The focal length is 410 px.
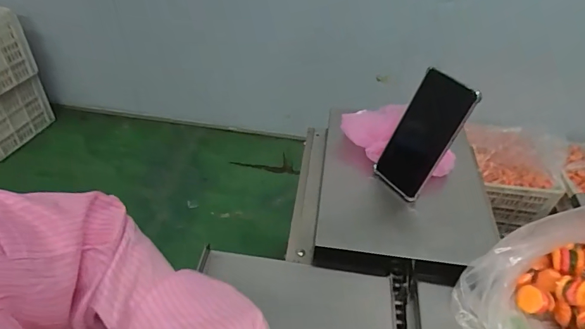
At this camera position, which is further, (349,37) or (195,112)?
(195,112)

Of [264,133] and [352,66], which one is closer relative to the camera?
[352,66]

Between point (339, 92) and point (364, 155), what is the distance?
112.7 cm

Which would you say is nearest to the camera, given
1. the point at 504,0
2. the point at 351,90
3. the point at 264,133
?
the point at 504,0

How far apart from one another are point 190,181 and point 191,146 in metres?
0.171

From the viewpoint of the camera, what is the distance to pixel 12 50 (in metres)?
1.586

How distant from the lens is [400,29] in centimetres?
144.0

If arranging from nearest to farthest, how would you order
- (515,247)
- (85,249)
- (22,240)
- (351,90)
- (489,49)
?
(22,240) < (85,249) < (515,247) < (489,49) < (351,90)

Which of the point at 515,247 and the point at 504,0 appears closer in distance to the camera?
the point at 515,247

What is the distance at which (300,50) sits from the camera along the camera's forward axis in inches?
58.15

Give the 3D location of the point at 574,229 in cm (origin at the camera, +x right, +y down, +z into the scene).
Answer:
(30.1, 6.9, 43.2)

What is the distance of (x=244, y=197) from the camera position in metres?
1.646

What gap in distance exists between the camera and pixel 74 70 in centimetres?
170.7

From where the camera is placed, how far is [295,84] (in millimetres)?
1640

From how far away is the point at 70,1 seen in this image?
1.402m

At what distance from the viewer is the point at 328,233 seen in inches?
21.17

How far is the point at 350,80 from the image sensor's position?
166.3 cm

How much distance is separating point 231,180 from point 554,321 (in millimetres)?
1382

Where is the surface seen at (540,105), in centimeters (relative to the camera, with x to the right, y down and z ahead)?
(104.4, -24.9, 170.7)

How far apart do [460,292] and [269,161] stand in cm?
136.3

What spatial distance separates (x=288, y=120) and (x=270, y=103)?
0.139 meters

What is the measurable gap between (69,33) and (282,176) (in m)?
0.998

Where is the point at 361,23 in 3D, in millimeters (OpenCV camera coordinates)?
(235, -483, 1385)
